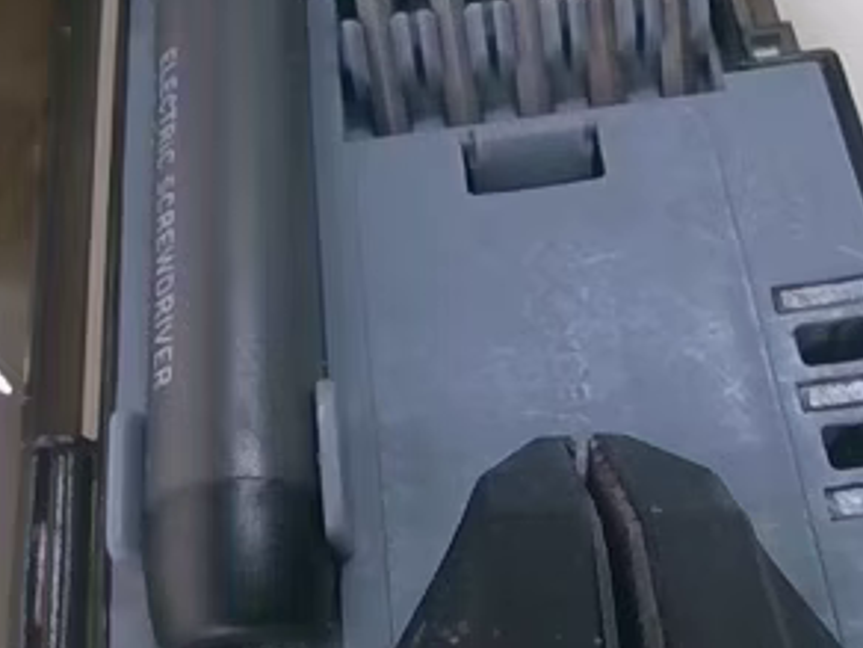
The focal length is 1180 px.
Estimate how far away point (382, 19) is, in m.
0.130
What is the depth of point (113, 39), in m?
0.148
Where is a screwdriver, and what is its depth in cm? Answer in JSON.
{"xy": [214, 267], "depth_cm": 10.9}
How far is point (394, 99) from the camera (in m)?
0.128
